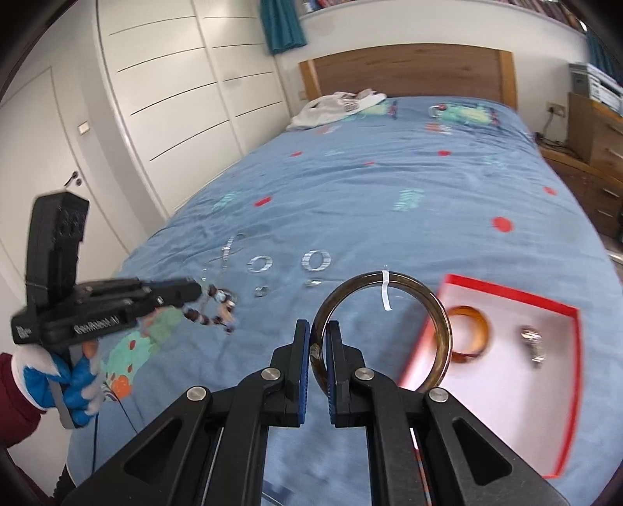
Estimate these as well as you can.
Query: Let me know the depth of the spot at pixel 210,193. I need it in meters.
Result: It's 0.81 meters away.
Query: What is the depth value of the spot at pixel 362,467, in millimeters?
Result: It's 165 millimeters away.
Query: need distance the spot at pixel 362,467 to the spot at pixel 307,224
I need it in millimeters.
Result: Looks like 407 millimeters.
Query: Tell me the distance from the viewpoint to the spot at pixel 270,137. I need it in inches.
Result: 67 inches from the camera.
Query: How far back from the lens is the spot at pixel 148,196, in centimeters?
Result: The camera is 102 centimeters from the spot at pixel 148,196.
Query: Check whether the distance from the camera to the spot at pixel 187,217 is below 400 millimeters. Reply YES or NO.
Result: NO
